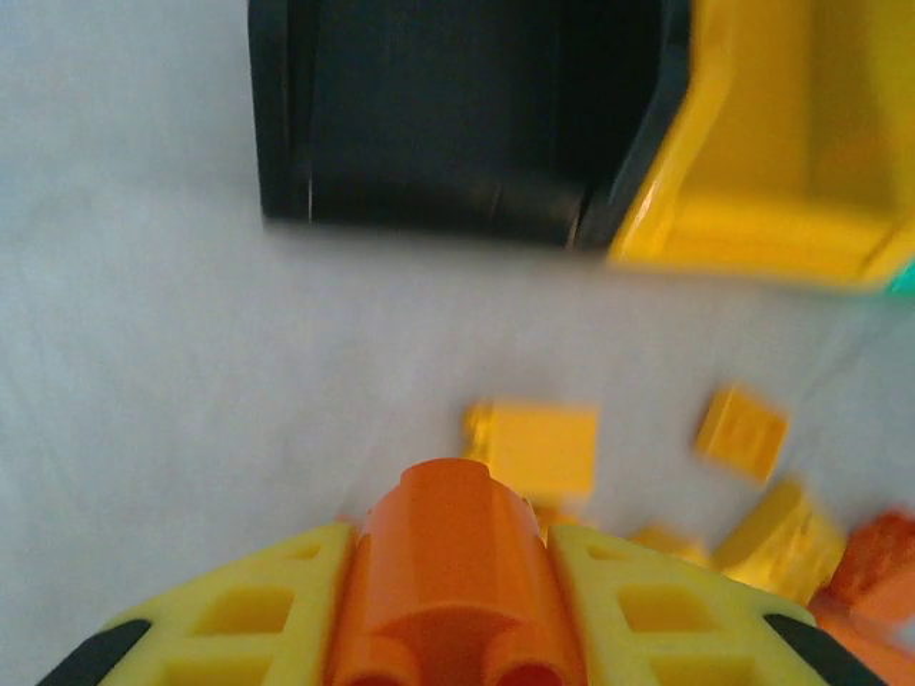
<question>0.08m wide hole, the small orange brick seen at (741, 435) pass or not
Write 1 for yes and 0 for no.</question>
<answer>1</answer>
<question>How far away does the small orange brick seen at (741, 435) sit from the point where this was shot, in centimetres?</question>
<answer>About 23.3cm.</answer>
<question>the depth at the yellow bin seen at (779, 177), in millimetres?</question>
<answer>248mm.</answer>
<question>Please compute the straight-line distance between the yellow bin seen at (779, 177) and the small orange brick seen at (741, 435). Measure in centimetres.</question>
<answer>Best guess: 11.6cm.</answer>
